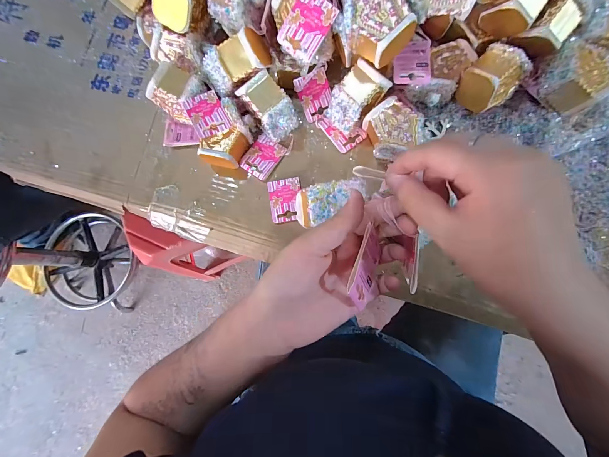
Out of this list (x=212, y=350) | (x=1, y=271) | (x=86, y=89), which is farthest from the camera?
(x=1, y=271)

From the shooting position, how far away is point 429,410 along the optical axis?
0.658 ft

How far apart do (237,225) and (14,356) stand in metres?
1.393

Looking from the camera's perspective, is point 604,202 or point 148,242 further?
point 148,242

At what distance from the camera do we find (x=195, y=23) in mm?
386

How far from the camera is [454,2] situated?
0.945 feet

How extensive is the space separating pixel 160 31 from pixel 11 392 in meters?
1.525

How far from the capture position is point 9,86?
47.6 centimetres

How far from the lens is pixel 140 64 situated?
1.520ft

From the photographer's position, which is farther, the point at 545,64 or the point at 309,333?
the point at 545,64

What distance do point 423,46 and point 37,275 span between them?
1.483 m

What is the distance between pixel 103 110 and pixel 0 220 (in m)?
0.337

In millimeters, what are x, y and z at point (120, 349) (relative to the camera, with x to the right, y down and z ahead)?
(-736, 485, 1135)

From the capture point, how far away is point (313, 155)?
0.408 meters

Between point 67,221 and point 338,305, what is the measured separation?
1196mm

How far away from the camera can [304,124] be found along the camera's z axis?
41.4cm

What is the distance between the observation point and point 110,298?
1012 millimetres

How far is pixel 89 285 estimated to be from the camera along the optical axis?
1.151 metres

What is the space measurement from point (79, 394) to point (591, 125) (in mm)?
1704

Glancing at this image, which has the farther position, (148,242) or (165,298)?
(165,298)

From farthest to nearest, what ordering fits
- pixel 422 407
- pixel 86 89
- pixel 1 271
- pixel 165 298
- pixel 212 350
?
pixel 165 298 > pixel 1 271 > pixel 86 89 > pixel 212 350 > pixel 422 407

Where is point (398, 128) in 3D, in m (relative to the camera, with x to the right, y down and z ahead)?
(0.119, -0.127, 0.361)

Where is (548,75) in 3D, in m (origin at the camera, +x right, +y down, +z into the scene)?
(0.313, -0.196, 0.365)
